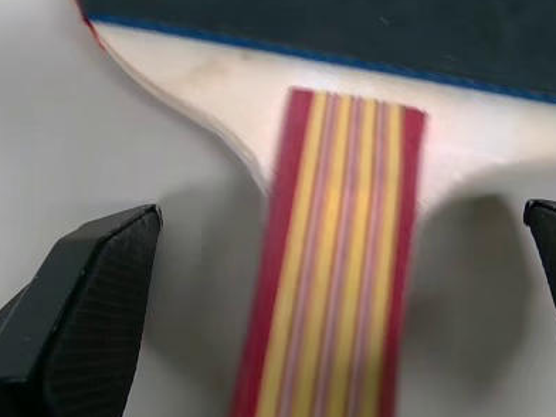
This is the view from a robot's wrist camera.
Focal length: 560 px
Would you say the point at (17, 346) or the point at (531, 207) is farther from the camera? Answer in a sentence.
Given the point at (17, 346) and the point at (531, 207), the farther one from the lens is the point at (531, 207).
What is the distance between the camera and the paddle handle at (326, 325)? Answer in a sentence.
The camera is separated from the paddle handle at (326, 325) by 9 centimeters.
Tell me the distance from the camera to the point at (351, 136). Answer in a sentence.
Measured from the camera, the point at (351, 136) is 10 centimeters away.
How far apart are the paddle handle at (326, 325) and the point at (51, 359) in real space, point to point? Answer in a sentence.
The real-world distance between the paddle handle at (326, 325) and the point at (51, 359) is approximately 4 centimeters.
